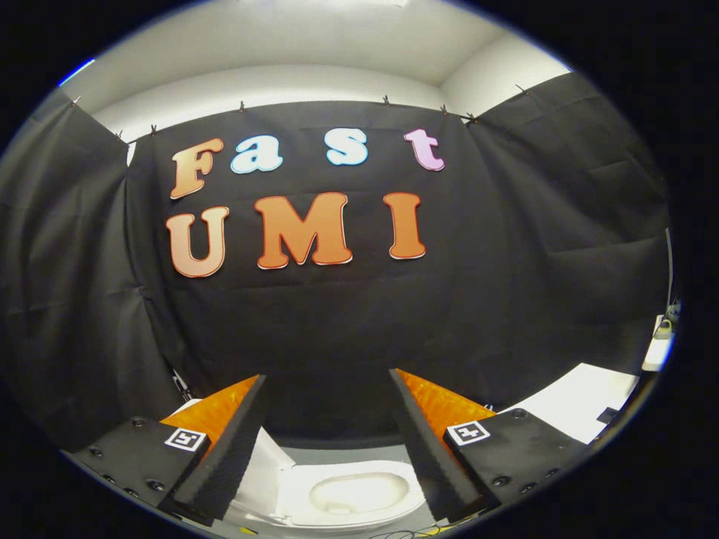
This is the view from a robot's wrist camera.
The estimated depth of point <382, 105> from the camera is 1154 mm.
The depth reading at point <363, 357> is 968 mm.
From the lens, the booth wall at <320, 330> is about 947 mm away.
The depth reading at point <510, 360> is 1043 mm.
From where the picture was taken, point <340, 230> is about 984 mm away.
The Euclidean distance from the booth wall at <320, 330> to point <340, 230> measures 472 mm.
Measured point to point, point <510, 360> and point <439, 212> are 950 mm apart.
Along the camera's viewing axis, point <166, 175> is 883 mm out.
